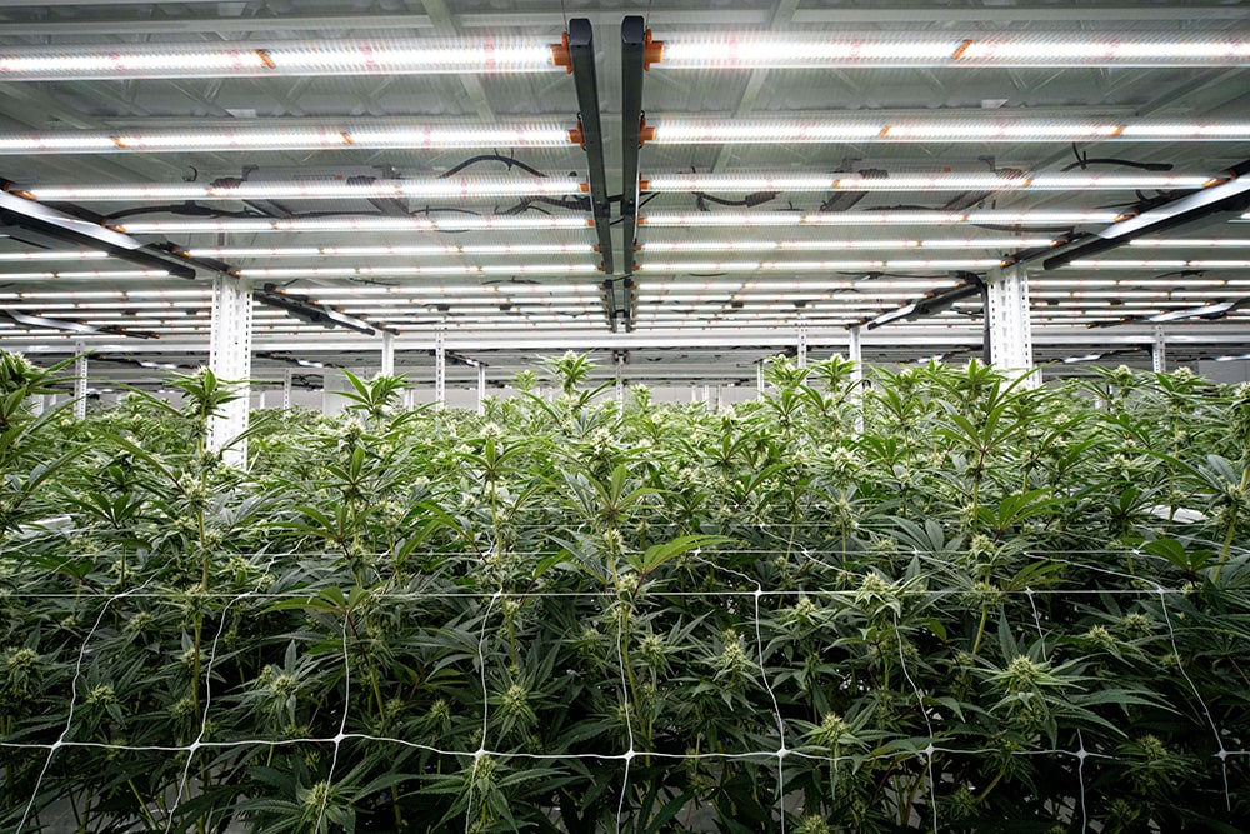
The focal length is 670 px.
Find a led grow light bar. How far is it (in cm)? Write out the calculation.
Location: (926, 183)
Edge pixels: (641, 183), (1211, 178)
Span in the image = √((1211 - 641)² + (183 - 178)²) = 570 px
Actual span ≈ 108.2 cm
Distance = focal length · actual span / span in the image = 670 · 108.2 / 570 = 127.2 cm
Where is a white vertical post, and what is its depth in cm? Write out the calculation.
Location: (231, 363)
Edge pixels: (231, 278), (231, 465)
Span in the image = 465 - 278 = 187 px
Actual span ≈ 49.8 cm
Distance = focal length · actual span / span in the image = 670 · 49.8 / 187 = 178.4 cm
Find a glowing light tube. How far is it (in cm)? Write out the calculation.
Location: (311, 191)
Edge pixels: (21, 191), (581, 186)
Span in the image = √((581 - 21)² + (191 - 186)²) = 560 px
Actual span ≈ 104.6 cm
Distance = focal length · actual span / span in the image = 670 · 104.6 / 560 = 125.1 cm
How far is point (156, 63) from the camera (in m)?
0.94
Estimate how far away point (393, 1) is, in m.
1.00
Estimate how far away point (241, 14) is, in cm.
99.3
